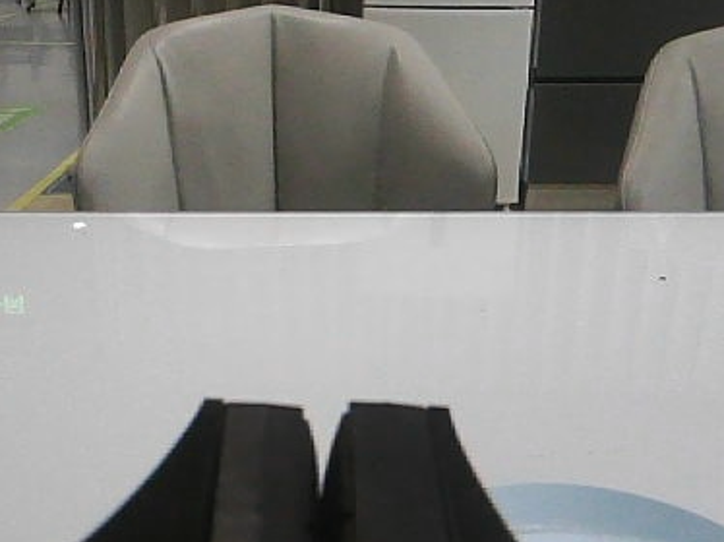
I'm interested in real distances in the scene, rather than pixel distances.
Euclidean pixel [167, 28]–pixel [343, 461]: 112.3 centimetres
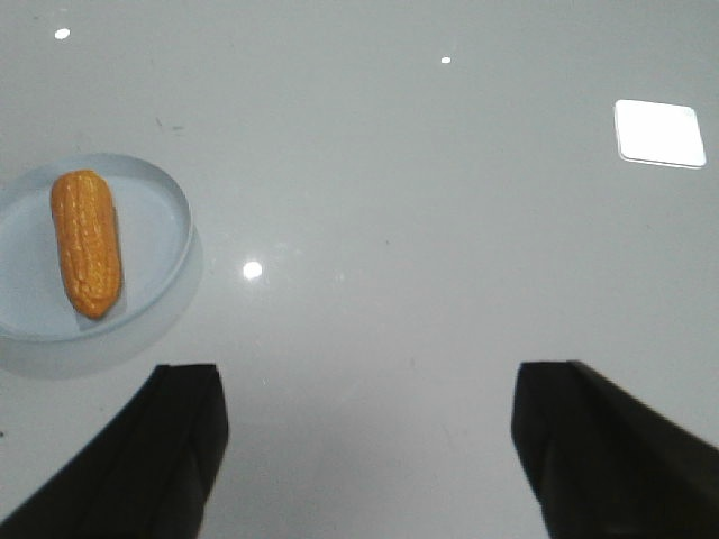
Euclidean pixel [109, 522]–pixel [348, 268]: 39.0 centimetres
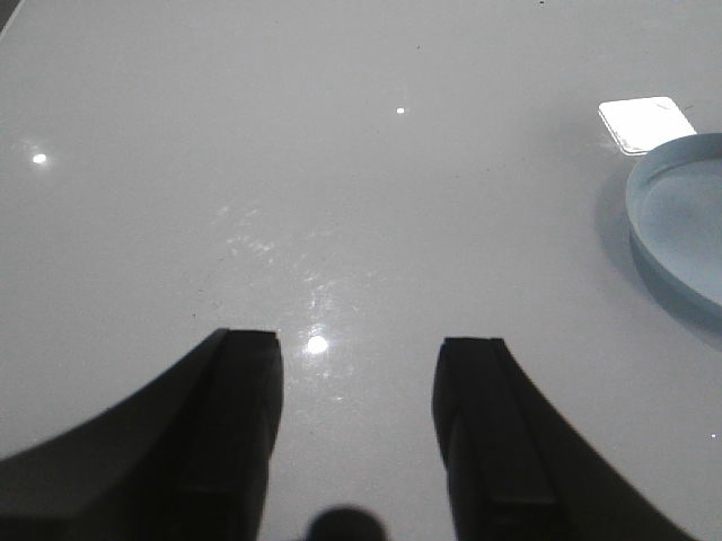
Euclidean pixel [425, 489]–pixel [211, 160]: 32.0 centimetres
